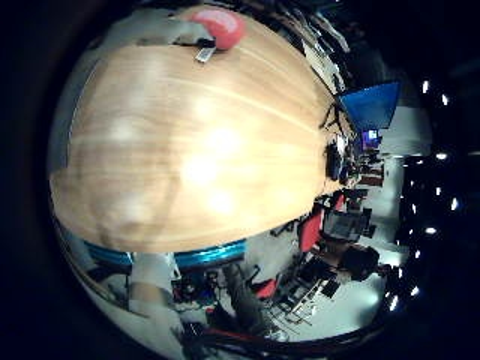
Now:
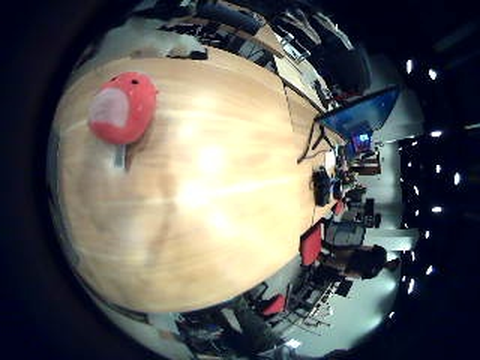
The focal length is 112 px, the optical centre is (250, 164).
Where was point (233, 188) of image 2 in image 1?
[277, 111]
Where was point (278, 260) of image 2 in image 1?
[298, 204]
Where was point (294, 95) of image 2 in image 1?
[317, 79]
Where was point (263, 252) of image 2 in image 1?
[290, 185]
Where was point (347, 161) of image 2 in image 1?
[354, 155]
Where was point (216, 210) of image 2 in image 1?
[265, 120]
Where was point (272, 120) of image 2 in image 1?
[303, 84]
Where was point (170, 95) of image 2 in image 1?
[242, 40]
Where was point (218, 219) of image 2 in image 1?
[265, 128]
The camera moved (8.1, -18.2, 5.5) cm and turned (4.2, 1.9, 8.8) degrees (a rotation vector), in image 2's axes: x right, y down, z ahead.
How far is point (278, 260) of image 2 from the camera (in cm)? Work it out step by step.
Same point in image 1: (298, 204)
Lens distortion: too large to triangulate
Depth by eye ≈ 29.6 cm
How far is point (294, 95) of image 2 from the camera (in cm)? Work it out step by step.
Same point in image 1: (317, 79)
Lens distortion: too large to triangulate
Depth by eye ≈ 54.5 cm
